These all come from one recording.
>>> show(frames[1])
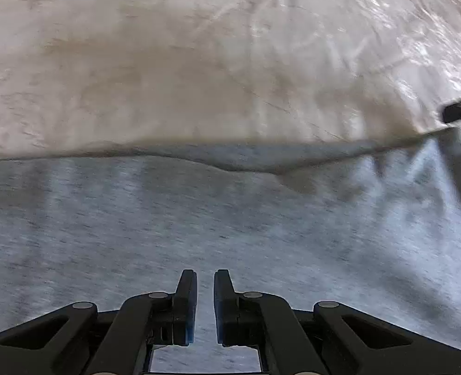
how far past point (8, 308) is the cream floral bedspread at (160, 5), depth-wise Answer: about 16.3 cm
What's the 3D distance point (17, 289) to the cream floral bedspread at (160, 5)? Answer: about 33.9 cm
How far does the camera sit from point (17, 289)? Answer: about 21.7 cm
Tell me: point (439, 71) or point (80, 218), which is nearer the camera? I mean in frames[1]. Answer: point (80, 218)
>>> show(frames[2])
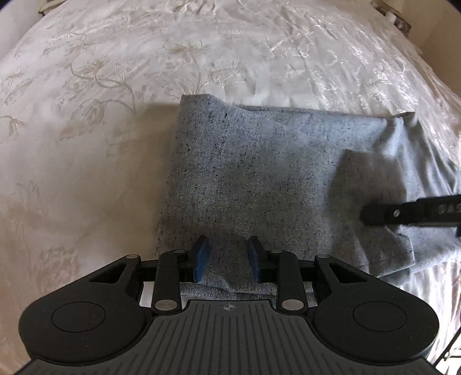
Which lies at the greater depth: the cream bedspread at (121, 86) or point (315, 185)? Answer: the cream bedspread at (121, 86)
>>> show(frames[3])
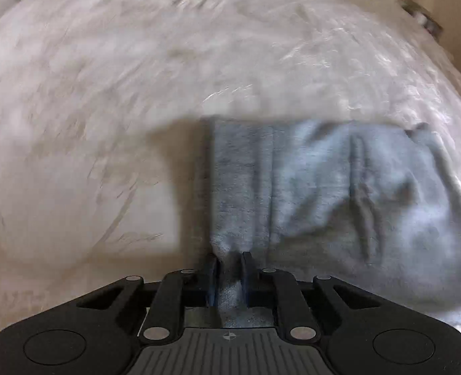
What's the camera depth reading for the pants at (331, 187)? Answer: about 17.6 cm
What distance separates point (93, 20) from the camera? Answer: about 28.0 cm
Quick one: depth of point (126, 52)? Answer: about 24.2 cm
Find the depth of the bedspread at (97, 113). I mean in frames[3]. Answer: about 19.3 cm
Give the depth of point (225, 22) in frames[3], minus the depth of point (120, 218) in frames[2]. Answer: 16.2 cm
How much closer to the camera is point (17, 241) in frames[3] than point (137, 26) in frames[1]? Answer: 22.5 cm
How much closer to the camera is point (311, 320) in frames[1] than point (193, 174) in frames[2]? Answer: 6.1 cm
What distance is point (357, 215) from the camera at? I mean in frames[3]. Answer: about 16.8 cm
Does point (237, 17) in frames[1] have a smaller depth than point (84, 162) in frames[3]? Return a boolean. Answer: false
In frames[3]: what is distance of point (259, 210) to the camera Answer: about 15.8 cm
